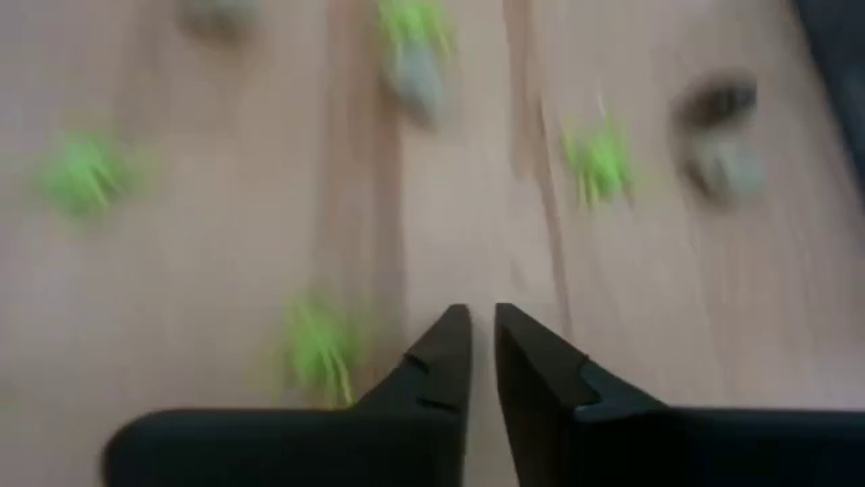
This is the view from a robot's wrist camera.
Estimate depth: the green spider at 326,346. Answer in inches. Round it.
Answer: 4 inches
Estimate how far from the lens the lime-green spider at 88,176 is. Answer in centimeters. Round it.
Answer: 11 centimeters
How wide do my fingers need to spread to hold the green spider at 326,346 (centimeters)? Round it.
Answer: 2 centimeters
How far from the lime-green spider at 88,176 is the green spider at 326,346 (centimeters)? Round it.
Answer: 7 centimeters
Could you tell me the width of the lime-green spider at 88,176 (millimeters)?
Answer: 20 millimeters
